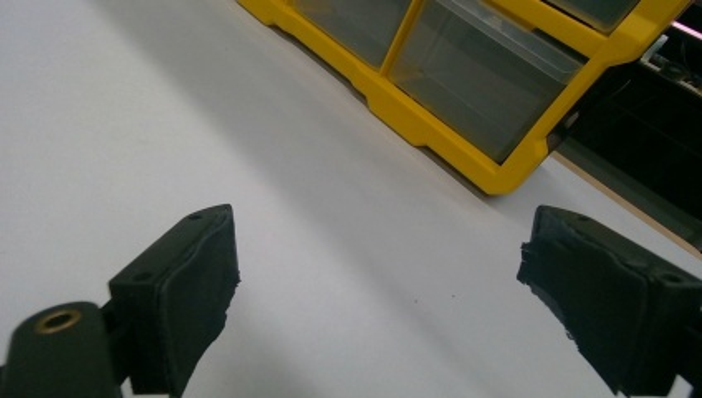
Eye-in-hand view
Question: camera to the surface at (353, 201) distance pls
(in cm) No need to be exact.
Answer: 21 centimetres

Question: camera to the surface at (598, 352) distance pls
(in cm) No need to be exact.
Answer: 7 centimetres

Question: camera to the surface at (431, 82) distance pls
(in cm) No need to be exact.
Answer: 27 centimetres

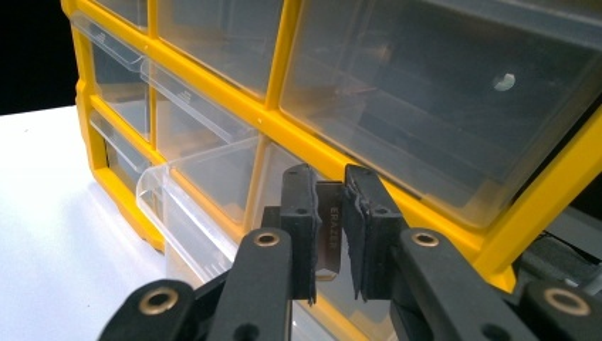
Question: camera to the surface at (567, 91) distance pls
(in cm) No need to be exact.
Answer: 9 centimetres

Question: camera to the surface at (557, 266) distance pls
(in cm) No need to be exact.
Answer: 130 centimetres

Question: camera to the surface at (146, 185) distance pls
(in cm) No need to be exact.
Answer: 13 centimetres

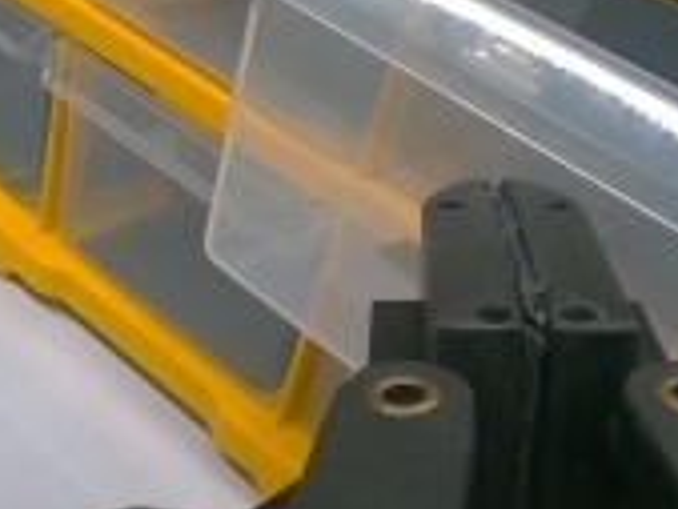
Question: camera to the surface at (507, 390) distance pls
(in cm) No need to be exact.
Answer: 8 centimetres

Question: camera to the surface at (503, 90) distance pls
(in cm) No need to be exact.
Answer: 10 centimetres

Question: camera to the surface at (42, 218) distance pls
(in cm) No need to be exact.
Answer: 33 centimetres

